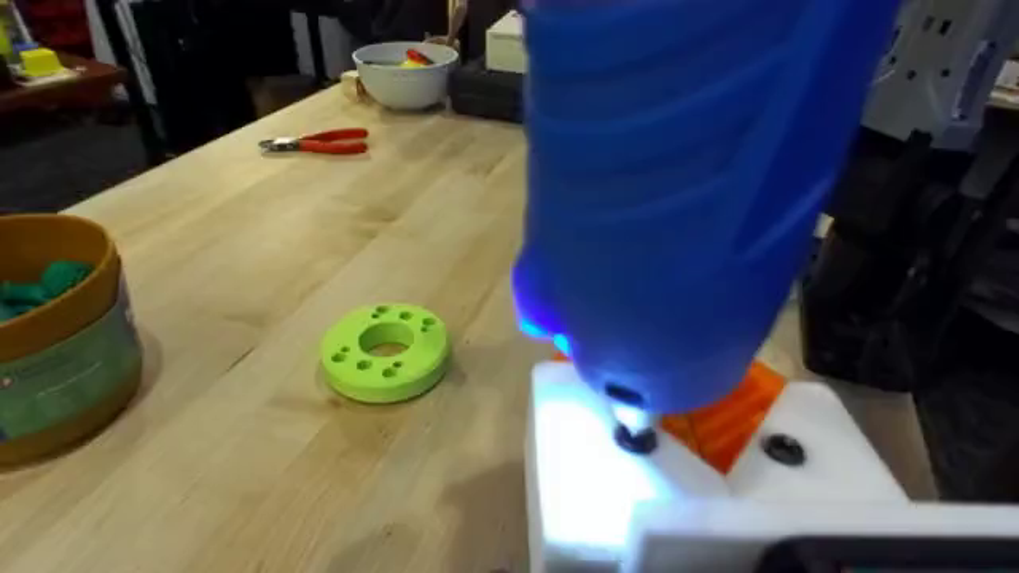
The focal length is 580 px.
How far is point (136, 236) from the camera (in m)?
0.546
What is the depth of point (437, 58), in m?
0.878
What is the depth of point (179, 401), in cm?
37.8
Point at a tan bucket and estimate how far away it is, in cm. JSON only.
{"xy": [56, 349], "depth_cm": 30.8}
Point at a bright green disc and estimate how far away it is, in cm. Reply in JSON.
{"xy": [386, 349], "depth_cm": 41.9}
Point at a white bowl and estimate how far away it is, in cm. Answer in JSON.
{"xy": [406, 70], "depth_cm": 78.3}
